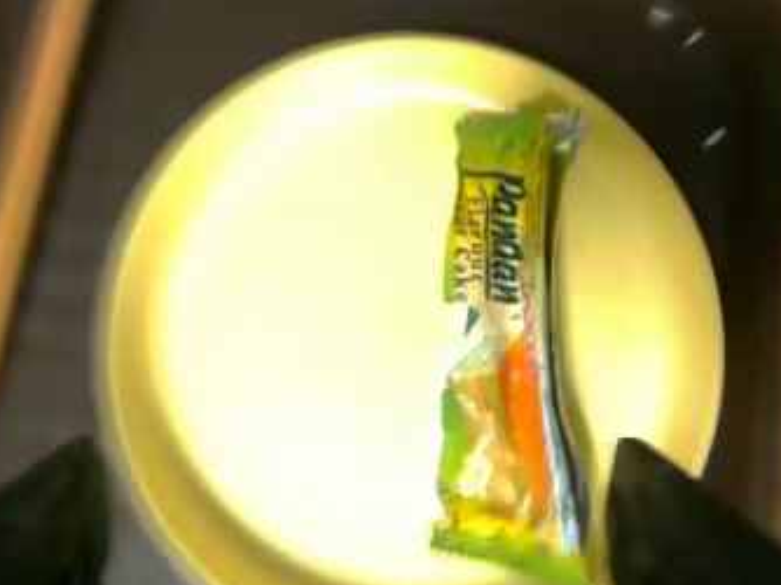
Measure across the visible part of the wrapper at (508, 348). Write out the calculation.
Actual size ≈ 13.7 cm
Endpoints: (508, 111), (508, 567)
Size in pixels = 567 - 111 = 456 px
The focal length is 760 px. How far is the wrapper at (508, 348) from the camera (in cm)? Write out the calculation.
Depth = focal length * actual size / size in pixels = 760 * 13.7 / 456 = 22.8 cm
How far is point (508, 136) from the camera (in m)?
0.239
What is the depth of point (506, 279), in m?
0.227
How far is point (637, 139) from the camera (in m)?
0.225
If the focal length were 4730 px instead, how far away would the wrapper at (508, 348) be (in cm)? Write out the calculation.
Depth = focal length * actual size / size in pixels = 4730 * 13.7 / 456 = 142.1 cm
